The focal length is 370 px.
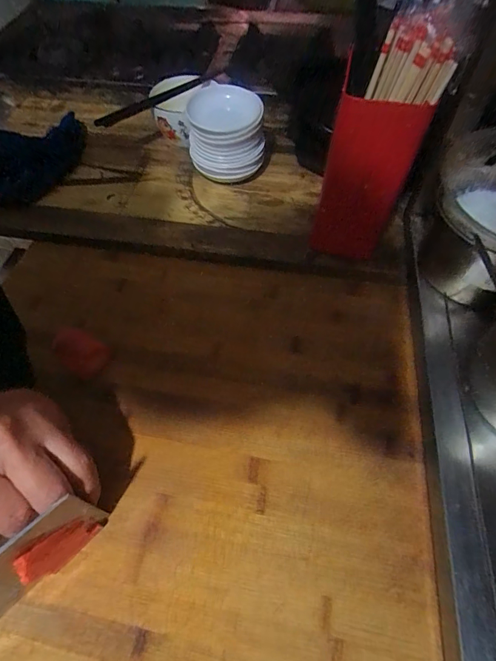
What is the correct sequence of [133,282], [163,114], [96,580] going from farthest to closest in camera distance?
[163,114] > [133,282] > [96,580]

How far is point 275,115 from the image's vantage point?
1.902 ft

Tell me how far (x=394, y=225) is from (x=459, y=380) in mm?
214

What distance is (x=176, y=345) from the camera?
382mm

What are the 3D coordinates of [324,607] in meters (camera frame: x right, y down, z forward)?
(0.055, 0.197, 0.260)

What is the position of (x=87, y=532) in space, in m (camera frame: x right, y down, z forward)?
(-0.119, 0.150, 0.272)

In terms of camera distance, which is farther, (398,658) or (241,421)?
(241,421)

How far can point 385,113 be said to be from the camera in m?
0.30

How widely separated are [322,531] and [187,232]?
348 mm

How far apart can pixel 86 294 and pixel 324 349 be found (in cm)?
27.8

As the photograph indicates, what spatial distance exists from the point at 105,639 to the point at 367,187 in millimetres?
448

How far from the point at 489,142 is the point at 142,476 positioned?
0.44m

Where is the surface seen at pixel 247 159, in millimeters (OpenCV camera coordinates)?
(-1, -217, 464)

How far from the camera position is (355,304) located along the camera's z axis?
41.0 centimetres

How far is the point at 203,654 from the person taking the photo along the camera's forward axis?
24.7 centimetres

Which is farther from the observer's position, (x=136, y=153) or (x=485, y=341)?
(x=136, y=153)

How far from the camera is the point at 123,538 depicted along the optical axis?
0.939 feet

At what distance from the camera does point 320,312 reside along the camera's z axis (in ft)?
1.32

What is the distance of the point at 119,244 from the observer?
0.45 m

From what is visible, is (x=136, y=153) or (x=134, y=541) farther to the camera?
(x=136, y=153)

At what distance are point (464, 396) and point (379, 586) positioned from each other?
0.17 m

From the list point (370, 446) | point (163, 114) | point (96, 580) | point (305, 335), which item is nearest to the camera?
point (96, 580)

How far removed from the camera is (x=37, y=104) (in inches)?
24.10
